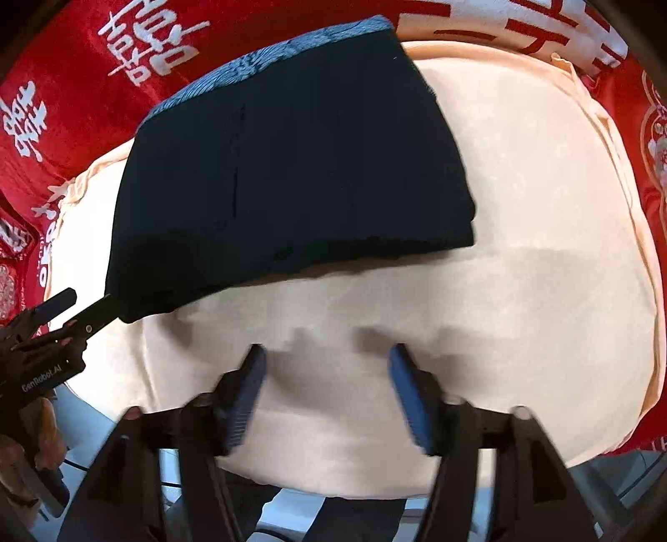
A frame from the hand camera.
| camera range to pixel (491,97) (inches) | 5.8 |
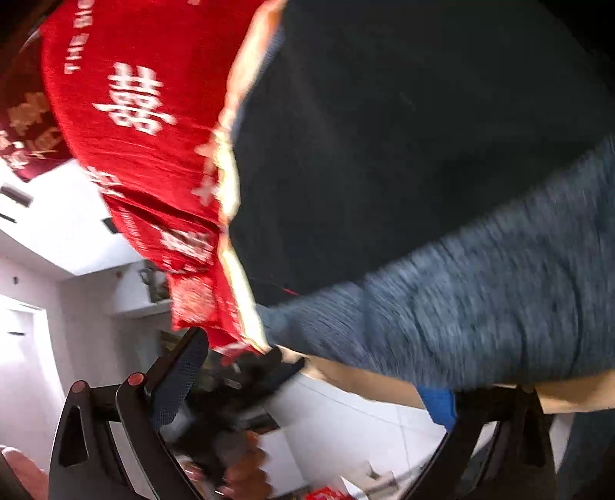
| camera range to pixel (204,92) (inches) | 14.0 |
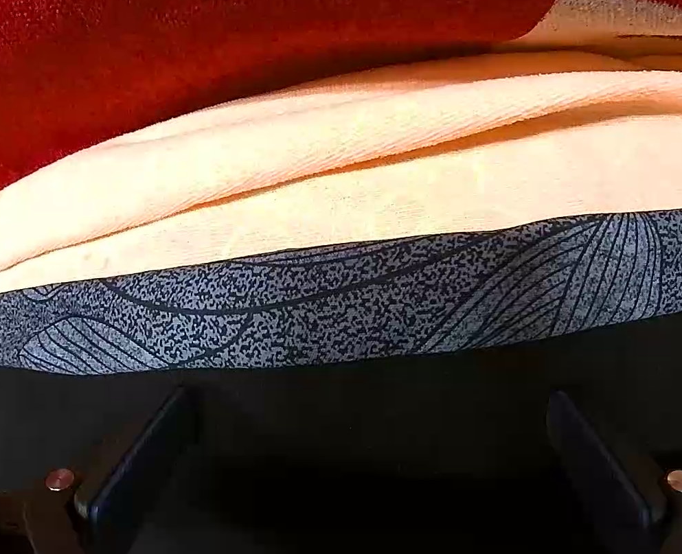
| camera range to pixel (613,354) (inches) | 4.8 |
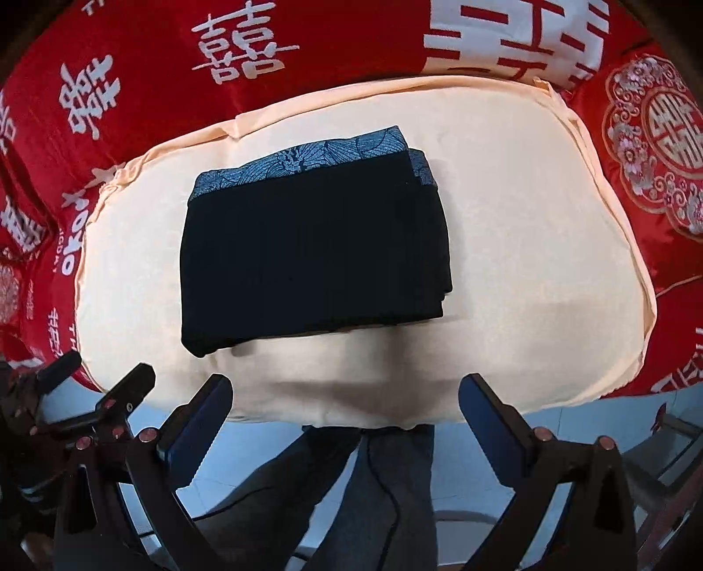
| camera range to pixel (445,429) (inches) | 32.1 |
